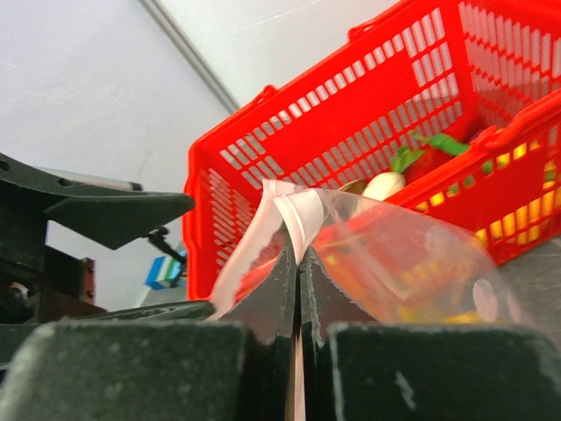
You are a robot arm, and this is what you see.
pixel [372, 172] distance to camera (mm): 641
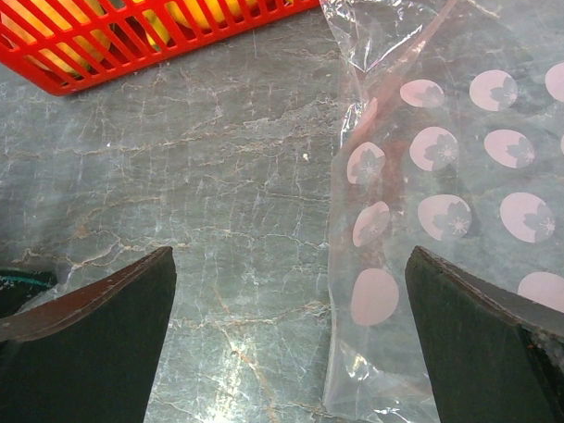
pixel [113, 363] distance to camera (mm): 99
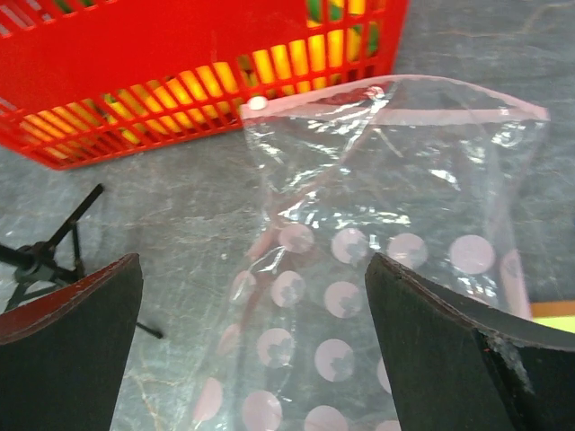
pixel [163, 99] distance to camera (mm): 341
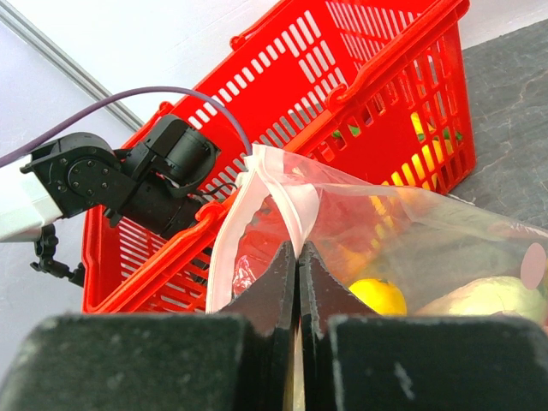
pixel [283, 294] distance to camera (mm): 90
